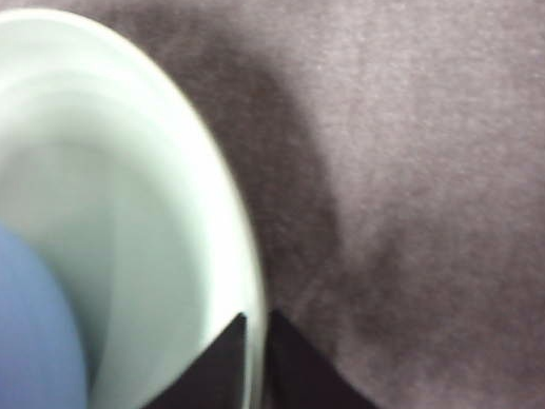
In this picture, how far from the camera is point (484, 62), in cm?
12.1

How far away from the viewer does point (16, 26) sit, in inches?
6.0

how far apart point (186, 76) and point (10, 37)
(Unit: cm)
5.7

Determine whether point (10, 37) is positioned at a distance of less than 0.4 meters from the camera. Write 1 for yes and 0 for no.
1

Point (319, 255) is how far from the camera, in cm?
13.6

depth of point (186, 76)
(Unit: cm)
16.5

